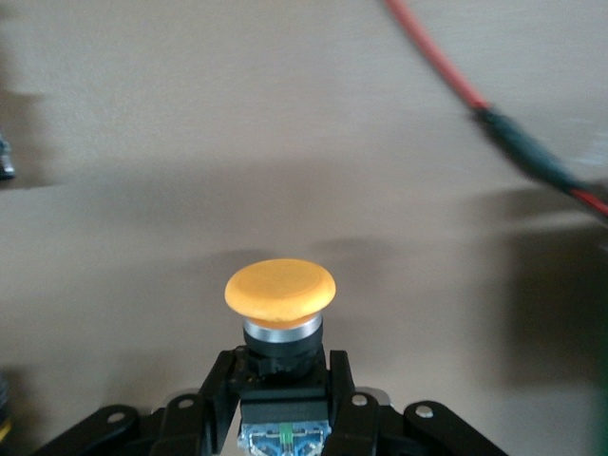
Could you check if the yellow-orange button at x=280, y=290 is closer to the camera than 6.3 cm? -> Nope
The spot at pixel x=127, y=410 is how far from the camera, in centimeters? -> I'd say 11.1 cm.
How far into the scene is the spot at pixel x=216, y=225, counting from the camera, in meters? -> It's roughly 0.183 m from the lens.
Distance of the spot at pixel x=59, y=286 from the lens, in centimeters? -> Maybe 19.4 cm.
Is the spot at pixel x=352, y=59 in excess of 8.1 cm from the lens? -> Yep
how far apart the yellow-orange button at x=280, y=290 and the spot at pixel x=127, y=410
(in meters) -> Close to 0.060 m.
